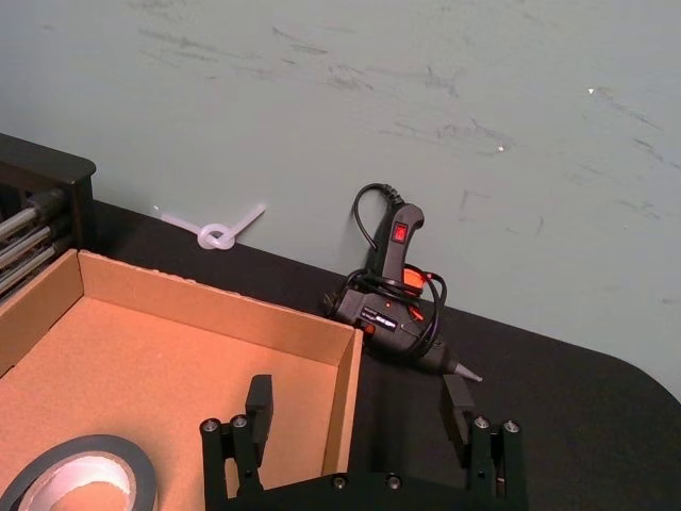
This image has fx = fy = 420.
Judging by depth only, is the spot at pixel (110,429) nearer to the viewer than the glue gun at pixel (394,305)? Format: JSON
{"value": true}
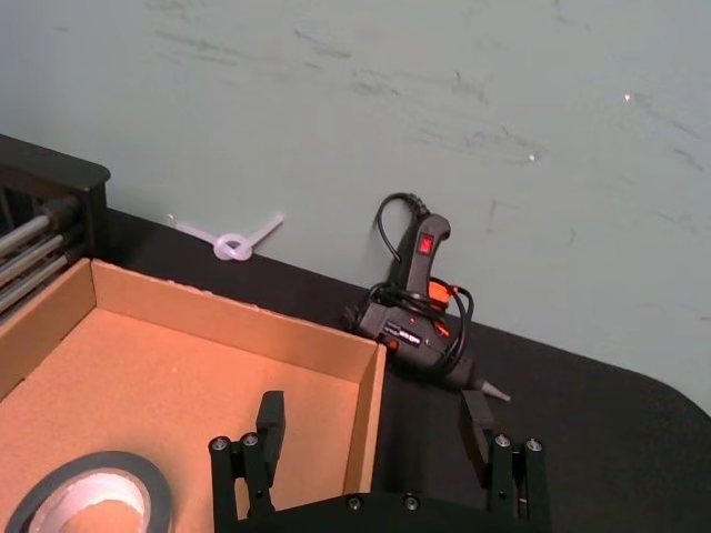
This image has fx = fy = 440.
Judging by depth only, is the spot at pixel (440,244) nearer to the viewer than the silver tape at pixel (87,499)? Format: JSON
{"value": false}
